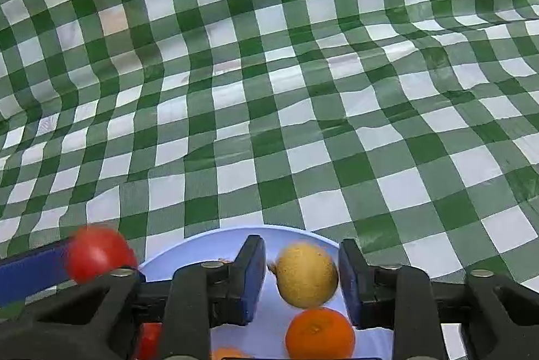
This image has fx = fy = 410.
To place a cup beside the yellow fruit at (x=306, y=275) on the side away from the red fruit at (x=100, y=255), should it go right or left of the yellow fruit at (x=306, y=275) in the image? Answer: right
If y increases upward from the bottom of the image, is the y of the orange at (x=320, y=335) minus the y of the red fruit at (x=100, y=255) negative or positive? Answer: negative
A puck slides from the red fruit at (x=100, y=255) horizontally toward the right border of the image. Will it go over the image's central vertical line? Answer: yes
